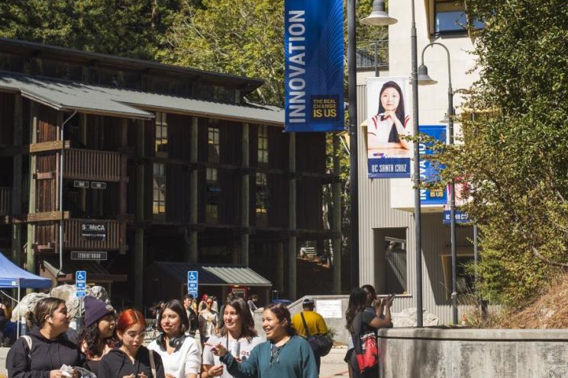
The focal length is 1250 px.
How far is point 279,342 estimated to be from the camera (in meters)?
9.36

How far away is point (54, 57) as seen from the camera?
5297 cm

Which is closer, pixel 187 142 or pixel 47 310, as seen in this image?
pixel 47 310

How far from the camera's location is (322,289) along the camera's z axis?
6559 cm

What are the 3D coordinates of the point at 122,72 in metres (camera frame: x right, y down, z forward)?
(-7.20, -5.24, 56.02)

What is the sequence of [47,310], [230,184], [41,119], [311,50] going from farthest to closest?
[230,184], [41,119], [311,50], [47,310]

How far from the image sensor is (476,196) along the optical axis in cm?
1937

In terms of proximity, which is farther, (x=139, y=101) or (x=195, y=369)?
(x=139, y=101)

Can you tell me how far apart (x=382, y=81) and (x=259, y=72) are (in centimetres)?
3746

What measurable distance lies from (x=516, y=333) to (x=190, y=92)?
48555 mm

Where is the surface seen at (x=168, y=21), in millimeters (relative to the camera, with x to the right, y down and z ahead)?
(-6570, -9529, 71110)

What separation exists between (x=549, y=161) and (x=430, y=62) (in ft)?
91.6

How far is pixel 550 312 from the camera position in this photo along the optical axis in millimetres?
16724

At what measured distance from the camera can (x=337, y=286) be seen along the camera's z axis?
6195cm

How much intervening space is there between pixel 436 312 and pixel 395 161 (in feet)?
73.7

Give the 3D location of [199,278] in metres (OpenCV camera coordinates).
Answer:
(-3.52, 3.75, 52.58)

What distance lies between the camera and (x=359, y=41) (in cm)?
6457

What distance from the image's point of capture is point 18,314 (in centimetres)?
1401

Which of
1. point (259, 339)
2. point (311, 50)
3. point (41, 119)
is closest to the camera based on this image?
point (259, 339)

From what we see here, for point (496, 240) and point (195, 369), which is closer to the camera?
point (195, 369)

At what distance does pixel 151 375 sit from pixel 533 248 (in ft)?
37.2

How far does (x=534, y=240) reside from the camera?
1947 centimetres

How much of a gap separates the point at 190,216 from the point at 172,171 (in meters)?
2.12
